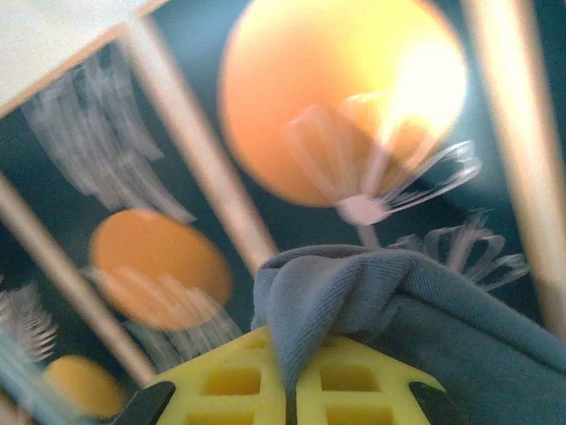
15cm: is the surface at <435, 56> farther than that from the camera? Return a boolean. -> True
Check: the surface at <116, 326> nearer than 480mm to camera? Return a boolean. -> False
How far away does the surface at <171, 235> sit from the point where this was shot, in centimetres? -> I'd say 51.7cm.
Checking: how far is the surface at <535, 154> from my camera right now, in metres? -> It's 0.379m away.
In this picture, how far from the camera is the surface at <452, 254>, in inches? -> About 17.7in from the camera.
